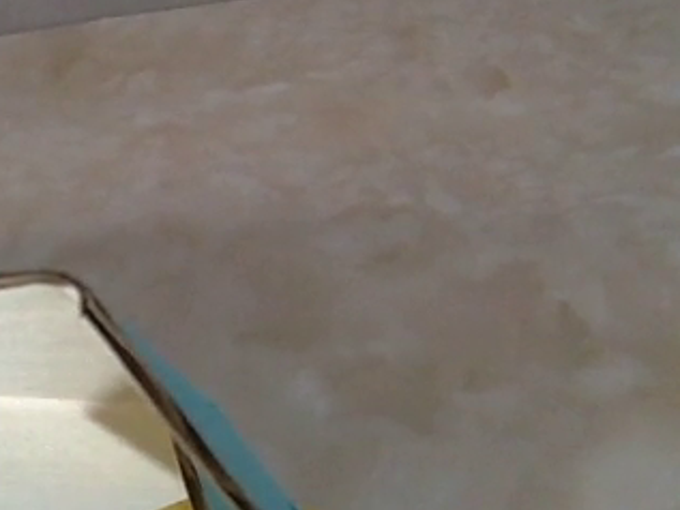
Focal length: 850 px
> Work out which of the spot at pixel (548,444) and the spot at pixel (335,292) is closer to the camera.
the spot at pixel (548,444)
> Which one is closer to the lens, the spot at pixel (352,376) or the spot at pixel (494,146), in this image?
the spot at pixel (352,376)
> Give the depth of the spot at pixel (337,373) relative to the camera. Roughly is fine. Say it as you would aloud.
twenty-four centimetres
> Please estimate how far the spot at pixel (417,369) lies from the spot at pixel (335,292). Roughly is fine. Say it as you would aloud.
four centimetres
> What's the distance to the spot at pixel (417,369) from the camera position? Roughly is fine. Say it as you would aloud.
twenty-four centimetres
